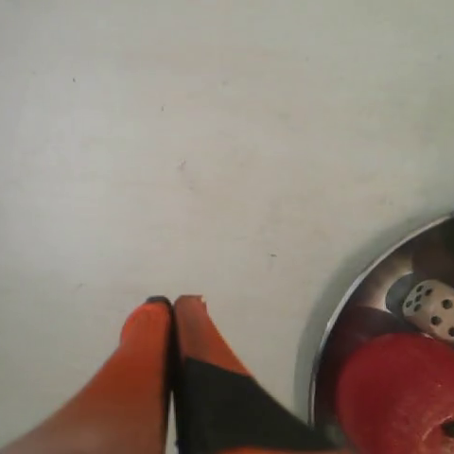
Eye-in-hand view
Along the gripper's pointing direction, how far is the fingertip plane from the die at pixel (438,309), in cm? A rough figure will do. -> 13 centimetres from the fingertips.
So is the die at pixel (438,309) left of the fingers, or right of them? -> Right for the die at pixel (438,309).
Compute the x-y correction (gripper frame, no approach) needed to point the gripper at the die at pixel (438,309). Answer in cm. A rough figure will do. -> Go 15 centimetres to the right and 8 centimetres down.
